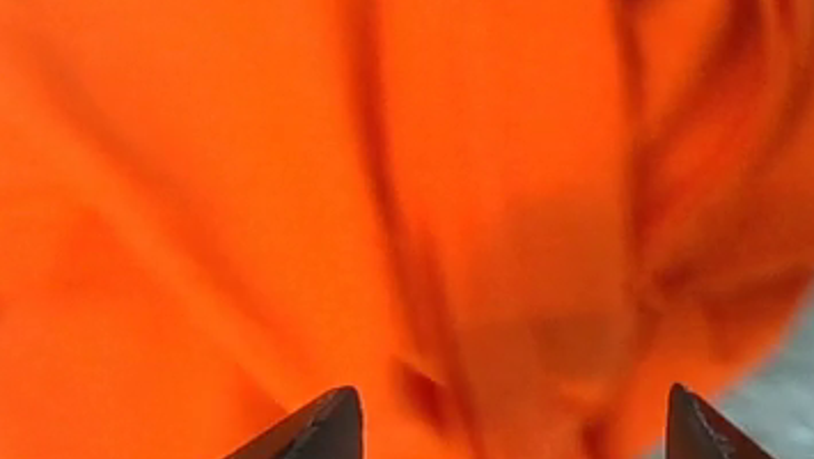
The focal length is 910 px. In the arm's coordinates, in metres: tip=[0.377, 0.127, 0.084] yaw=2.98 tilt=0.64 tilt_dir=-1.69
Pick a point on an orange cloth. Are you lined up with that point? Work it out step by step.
Orange cloth: pixel (418, 79)
Where the gripper would land if lowered straight down: (520, 359)
Gap right in the picture ~ -0.021 m
Gap up in the picture ~ 0.053 m
Picture right, in the arm's axes = (cos(yaw), sin(yaw)) = (cos(2.98), sin(2.98)) = (-0.987, 0.161)
Picture up, in the arm's axes = (-sin(yaw), cos(yaw)) = (-0.161, -0.987)
Move = gap right * picture right + gap up * picture up = -0.021 * (-0.987, 0.161) + 0.053 * (-0.161, -0.987) = (0.012, -0.056) m
Target = tip + move = (0.377, 0.127) + (0.012, -0.056) = (0.389, 0.071) m
Length of the move = sqrt(0.012**2 + (-0.056)**2) = 0.057 m
Lined up (within 0.02 m)? 0.057 >= 0.02, so no
